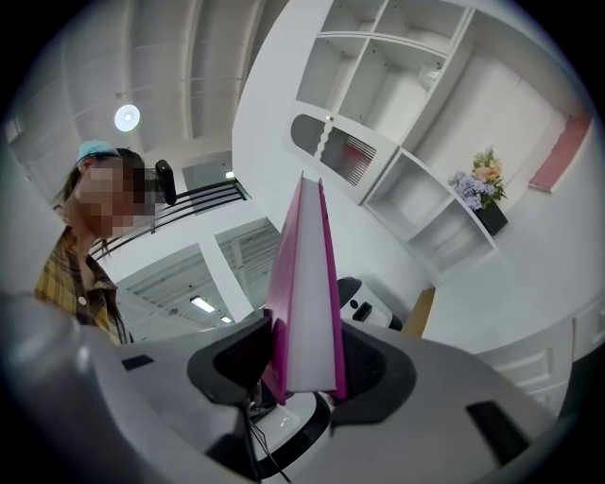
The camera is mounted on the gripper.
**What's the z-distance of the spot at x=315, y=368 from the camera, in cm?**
around 6.3cm

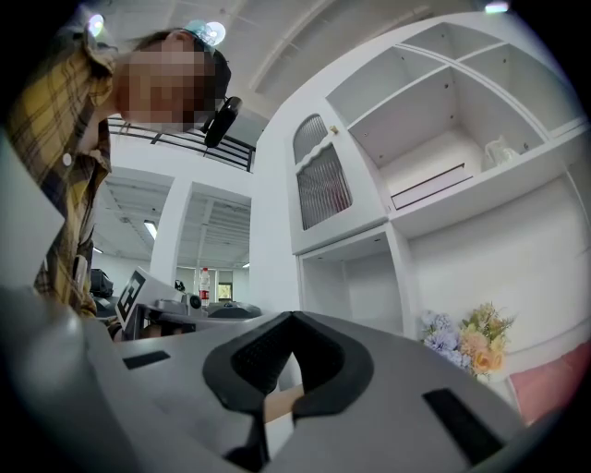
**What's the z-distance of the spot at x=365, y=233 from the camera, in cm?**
around 28.1cm

